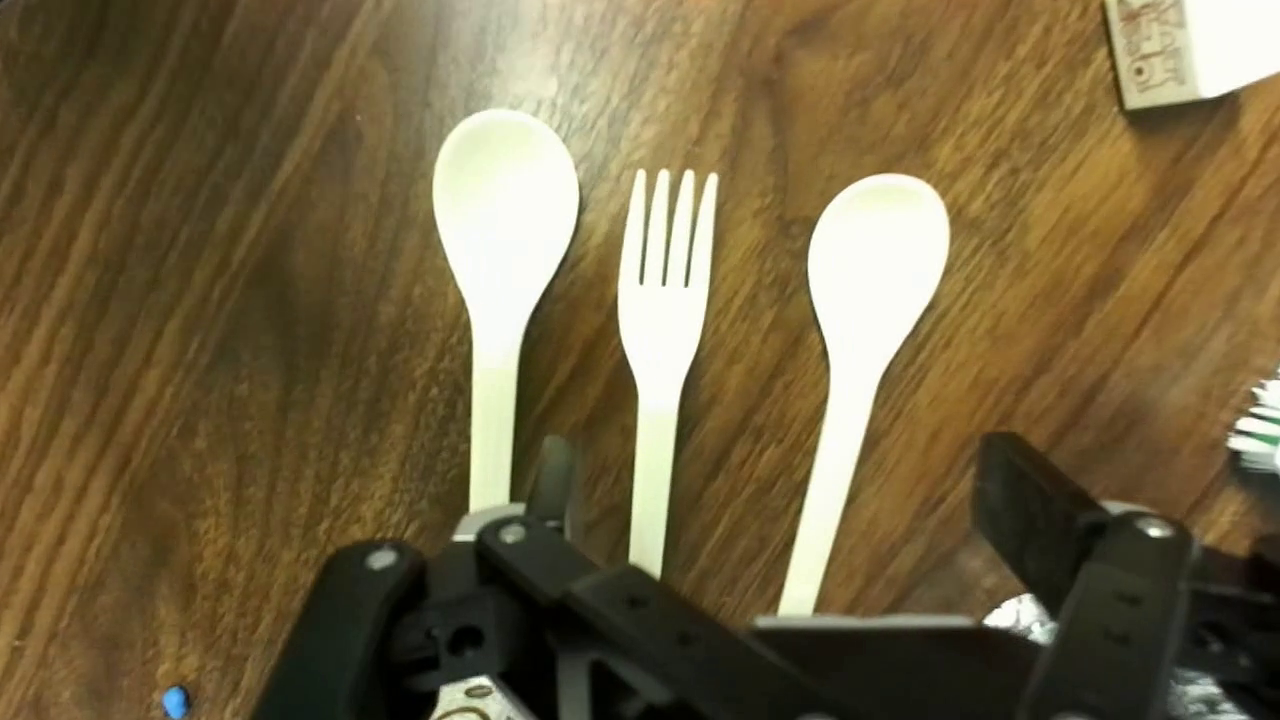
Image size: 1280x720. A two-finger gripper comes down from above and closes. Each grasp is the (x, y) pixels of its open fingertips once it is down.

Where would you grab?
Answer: [[431, 318], [579, 323]]

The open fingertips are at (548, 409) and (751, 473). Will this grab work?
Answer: Yes

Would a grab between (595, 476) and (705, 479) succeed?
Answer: Yes

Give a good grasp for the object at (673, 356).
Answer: [[578, 403], [739, 401]]

